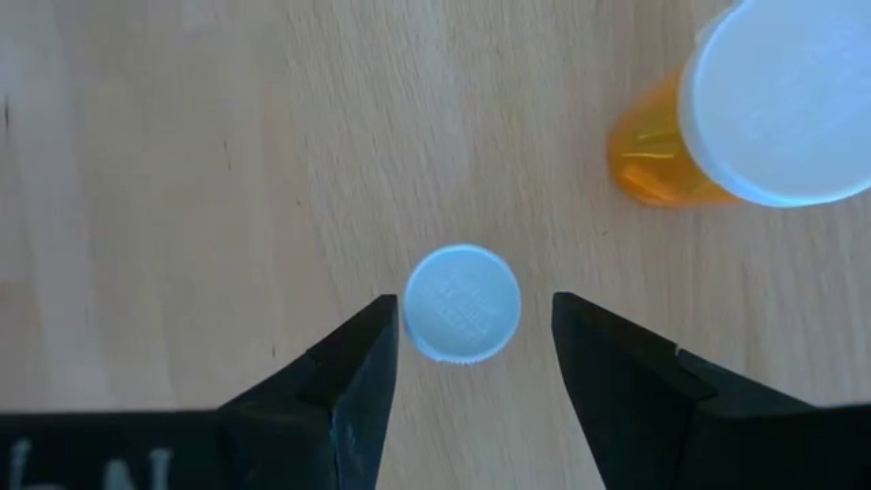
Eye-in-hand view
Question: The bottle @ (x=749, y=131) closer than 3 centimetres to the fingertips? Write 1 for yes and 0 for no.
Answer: 0

